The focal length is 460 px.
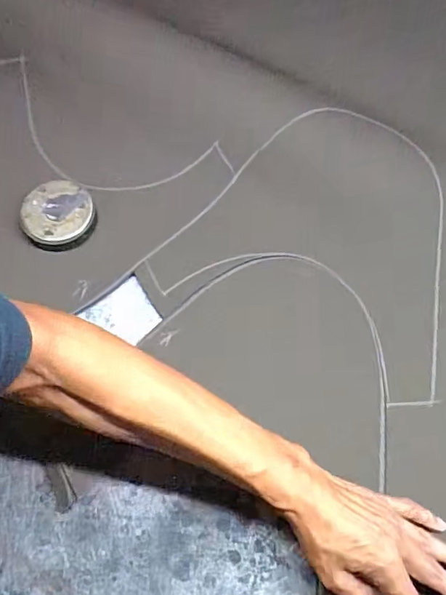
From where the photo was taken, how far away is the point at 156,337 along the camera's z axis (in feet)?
1.523

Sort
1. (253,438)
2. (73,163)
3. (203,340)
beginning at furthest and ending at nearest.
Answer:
(73,163), (203,340), (253,438)

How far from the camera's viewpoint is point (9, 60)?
0.534 meters

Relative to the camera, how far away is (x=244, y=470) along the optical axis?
0.342 m

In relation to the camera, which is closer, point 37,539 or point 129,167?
point 37,539

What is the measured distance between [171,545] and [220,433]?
0.457 ft

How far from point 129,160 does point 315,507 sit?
1.672ft

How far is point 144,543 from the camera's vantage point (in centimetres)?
40.4

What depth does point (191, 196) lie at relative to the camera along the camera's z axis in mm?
702

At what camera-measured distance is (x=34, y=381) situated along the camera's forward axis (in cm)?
30.4

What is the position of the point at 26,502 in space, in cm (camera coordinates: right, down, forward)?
(-17.7, 18.4, 41.2)

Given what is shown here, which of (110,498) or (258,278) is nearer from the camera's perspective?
(110,498)

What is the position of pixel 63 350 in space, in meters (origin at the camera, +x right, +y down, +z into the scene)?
(-0.106, 0.035, 0.304)

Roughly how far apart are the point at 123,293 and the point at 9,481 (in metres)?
0.205

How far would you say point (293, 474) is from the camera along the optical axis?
0.357 meters

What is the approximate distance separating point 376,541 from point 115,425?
0.218 meters

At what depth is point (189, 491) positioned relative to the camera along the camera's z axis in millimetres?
421

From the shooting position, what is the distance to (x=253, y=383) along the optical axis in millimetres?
500

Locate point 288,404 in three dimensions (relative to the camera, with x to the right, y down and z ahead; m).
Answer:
(0.073, 0.120, 0.511)

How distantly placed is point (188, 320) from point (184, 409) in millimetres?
144

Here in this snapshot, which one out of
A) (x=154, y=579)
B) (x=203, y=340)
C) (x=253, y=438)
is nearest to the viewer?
(x=253, y=438)

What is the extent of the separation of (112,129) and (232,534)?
497 millimetres

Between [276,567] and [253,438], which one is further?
[276,567]
